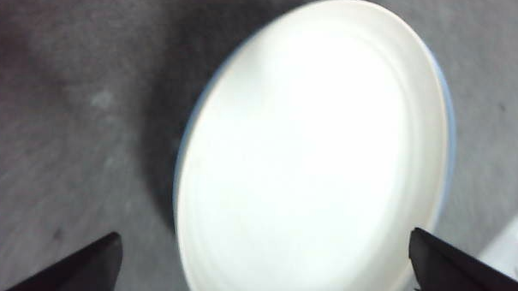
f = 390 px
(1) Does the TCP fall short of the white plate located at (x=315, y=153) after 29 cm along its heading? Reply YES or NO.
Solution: NO
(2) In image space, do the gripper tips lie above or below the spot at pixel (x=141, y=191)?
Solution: In the image, the gripper tips are below the spot at pixel (x=141, y=191).
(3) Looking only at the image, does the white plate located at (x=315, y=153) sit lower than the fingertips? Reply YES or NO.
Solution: NO.
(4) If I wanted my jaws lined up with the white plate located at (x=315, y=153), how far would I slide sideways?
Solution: Roughly 0.029 m to the right.
